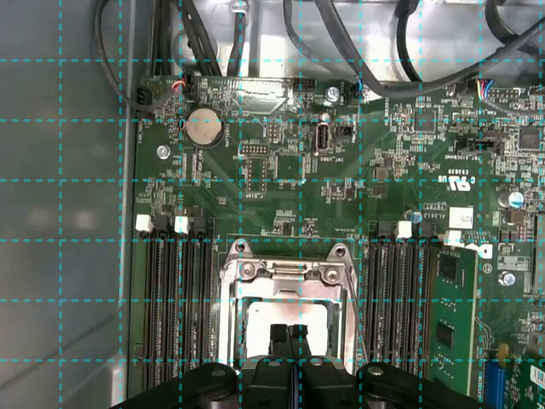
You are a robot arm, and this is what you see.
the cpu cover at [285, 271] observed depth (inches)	7.3
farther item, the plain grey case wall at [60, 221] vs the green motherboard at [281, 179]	green motherboard
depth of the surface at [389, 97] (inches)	6.9
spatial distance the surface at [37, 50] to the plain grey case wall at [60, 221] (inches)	2.5
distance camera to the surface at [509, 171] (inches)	7.3
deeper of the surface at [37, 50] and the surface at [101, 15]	surface at [101, 15]
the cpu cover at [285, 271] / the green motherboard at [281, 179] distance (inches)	2.0
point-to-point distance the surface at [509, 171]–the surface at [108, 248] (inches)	8.7
